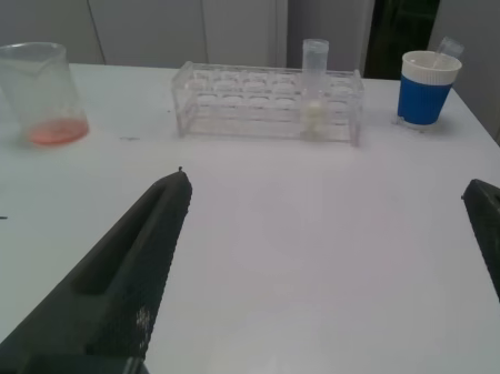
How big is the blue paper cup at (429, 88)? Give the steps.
True size ~ 10.1 cm
Opposite edges: (426, 126), (432, 53)
Apparent size = sqrt((432 - 426)**2 + (126 - 53)**2) = 73 px
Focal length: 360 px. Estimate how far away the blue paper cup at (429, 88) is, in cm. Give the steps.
Distance from the camera = focal length * true size / apparent size = 360 * 10.1 / 73 = 49.8 cm
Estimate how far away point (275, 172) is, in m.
0.42
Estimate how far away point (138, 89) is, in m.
0.59
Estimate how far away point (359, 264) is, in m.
0.32
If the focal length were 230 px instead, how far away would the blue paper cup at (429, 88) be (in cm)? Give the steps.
Distance from the camera = focal length * true size / apparent size = 230 * 10.1 / 73 = 31.8 cm
